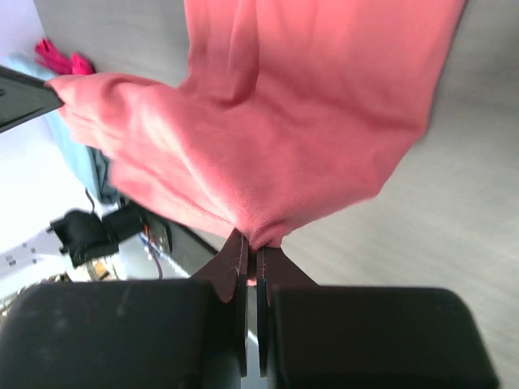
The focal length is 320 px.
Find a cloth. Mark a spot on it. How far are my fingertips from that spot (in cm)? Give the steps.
Where the fingertips would meet: at (254, 232), depth ≈ 14.9 cm
Cloth: at (268, 162), depth ≈ 17.5 cm
Forward = object depth - fingertip depth = 17.5 - 14.9 = 2.6 cm
Right of the fingertips ≈ 0.7 cm
Down from the fingertips ≈ -3.5 cm
Straight-line distance = sqrt(forward^2 + right^2 + down^2) = sqrt(2.6^2 + 0.7^2 + (-3.5)^2) = 4.4 cm
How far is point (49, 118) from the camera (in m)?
0.618
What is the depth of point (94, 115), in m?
0.222
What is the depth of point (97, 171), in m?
0.551
